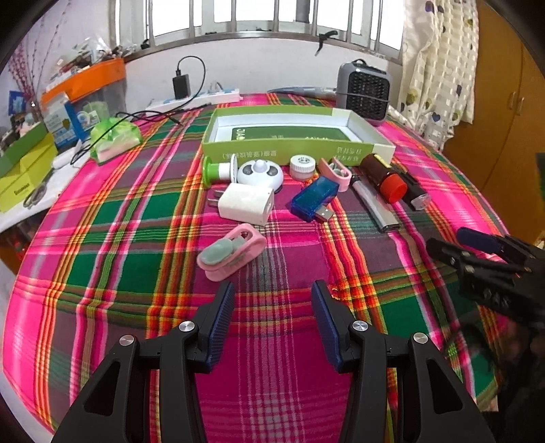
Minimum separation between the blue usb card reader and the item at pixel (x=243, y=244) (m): 0.042 m
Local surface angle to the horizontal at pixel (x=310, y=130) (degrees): 2 degrees
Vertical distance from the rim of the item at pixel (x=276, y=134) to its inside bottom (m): 0.033 m
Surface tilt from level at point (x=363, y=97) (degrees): 84 degrees
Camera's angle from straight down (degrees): 44 degrees
